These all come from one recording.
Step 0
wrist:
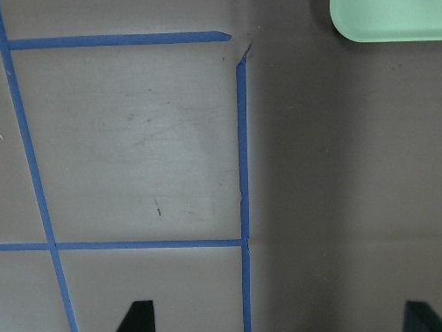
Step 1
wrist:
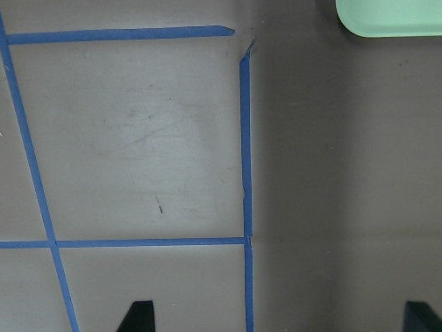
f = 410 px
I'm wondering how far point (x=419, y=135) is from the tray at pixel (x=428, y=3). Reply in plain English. The tray at pixel (x=428, y=3) and point (x=419, y=135) are 5.1 in apart.
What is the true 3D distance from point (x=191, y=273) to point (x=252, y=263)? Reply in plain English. As the crow flies, point (x=191, y=273) to point (x=252, y=263) is 3.0 in.
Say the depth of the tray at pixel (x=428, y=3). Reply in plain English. The camera sees the tray at pixel (x=428, y=3) at a depth of 14.6 in.
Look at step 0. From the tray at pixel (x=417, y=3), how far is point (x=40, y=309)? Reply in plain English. The distance separating the tray at pixel (x=417, y=3) and point (x=40, y=309) is roughly 22.5 in.
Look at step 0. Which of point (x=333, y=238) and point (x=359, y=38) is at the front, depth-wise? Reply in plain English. Looking at point (x=333, y=238) and point (x=359, y=38), the camera sits closer to point (x=359, y=38).
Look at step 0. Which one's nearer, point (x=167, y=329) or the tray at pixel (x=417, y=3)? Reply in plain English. Out of point (x=167, y=329) and the tray at pixel (x=417, y=3), closest to the camera is the tray at pixel (x=417, y=3).
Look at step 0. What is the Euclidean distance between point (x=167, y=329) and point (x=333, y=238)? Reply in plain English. The real-world distance between point (x=167, y=329) and point (x=333, y=238) is approximately 10.0 in.
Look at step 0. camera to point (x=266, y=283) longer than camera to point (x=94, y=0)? yes
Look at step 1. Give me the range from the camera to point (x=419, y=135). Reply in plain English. Relative to the camera, point (x=419, y=135) sits at a depth of 16.7 in.
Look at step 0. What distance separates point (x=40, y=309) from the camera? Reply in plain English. Point (x=40, y=309) is at a depth of 21.6 in.
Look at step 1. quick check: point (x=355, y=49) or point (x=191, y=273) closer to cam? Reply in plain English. From the camera's viewpoint, the closer of point (x=355, y=49) and point (x=191, y=273) is point (x=355, y=49).
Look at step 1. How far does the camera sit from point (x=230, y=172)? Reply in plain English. From where the picture was taken, point (x=230, y=172) is about 17.8 in away.
